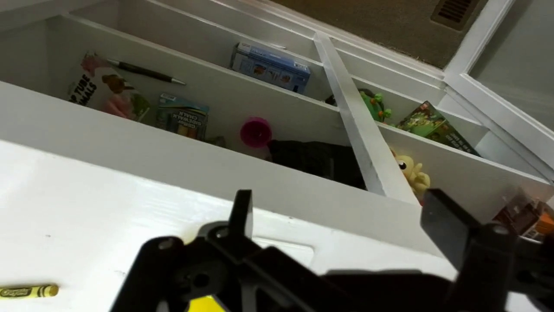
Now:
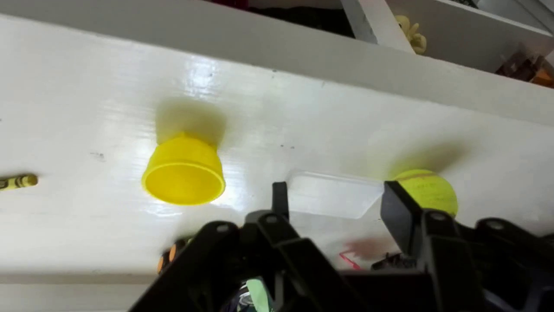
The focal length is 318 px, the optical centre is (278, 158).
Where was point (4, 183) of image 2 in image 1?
[27, 291]
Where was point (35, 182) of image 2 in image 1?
[56, 292]
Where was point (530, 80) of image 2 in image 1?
[534, 224]
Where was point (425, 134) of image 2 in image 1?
hidden
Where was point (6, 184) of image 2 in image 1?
[28, 292]
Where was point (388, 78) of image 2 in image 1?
[390, 228]
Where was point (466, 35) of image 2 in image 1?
[467, 176]
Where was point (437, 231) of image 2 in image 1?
on the gripper
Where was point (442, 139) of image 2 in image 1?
hidden
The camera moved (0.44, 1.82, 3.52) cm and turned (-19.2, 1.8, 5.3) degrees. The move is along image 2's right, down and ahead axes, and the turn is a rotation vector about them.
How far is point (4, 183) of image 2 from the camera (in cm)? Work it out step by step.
In image 1: (27, 291)
Lens distortion: small
Without the rotation = (27, 291) rotated by (19.2, -1.8, -5.3) degrees = (41, 200)
Disparity in x = 41 - 4 = 37 px
Pixels from centre = 41 - 278 = -237 px
Depth = (focal length * move right - pixels from centre * move ahead) / disparity = (318 * 0.44 - (-237) * 3.52) / 37 = (139.92 - (-834.24)) / 37 = 974.16 / 37 = 26.3 cm
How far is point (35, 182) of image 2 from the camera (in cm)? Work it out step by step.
In image 1: (56, 292)
Lens distortion: small
Without the rotation = (56, 292) rotated by (19.2, -1.8, -5.3) degrees = (69, 198)
Disparity in x = 69 - 35 = 34 px
Pixels from centre = 69 - 278 = -209 px
Depth = (focal length * move right - pixels from centre * move ahead) / disparity = (318 * 0.44 - (-209) * 3.52) / 34 = (139.92 - (-735.68)) / 34 = 875.6 / 34 = 25.8 cm
